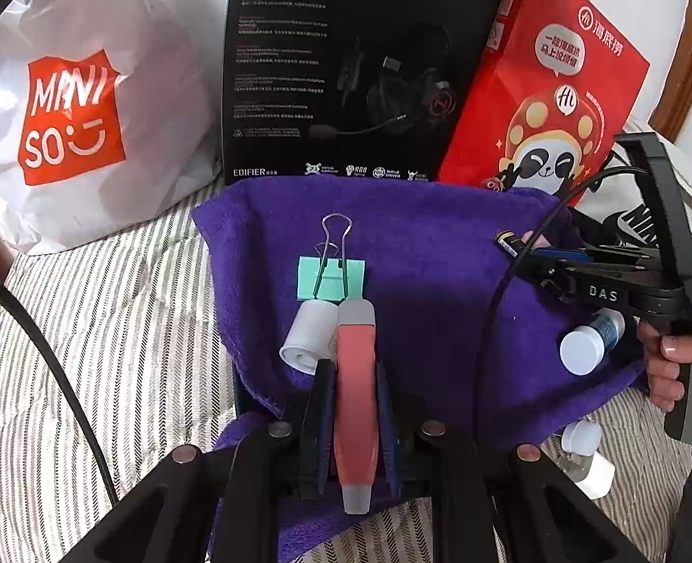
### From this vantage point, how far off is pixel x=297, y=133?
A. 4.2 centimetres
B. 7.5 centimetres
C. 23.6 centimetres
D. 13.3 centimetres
C.

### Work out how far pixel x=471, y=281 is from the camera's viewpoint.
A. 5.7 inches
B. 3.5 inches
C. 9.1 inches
C.

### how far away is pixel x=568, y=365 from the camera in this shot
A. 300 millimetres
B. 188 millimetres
B.

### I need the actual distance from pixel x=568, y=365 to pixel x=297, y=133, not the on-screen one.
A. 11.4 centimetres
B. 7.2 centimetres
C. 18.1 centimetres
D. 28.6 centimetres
D.

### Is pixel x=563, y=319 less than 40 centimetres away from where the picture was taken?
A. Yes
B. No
A.

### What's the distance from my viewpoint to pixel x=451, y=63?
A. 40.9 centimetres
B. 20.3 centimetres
B.

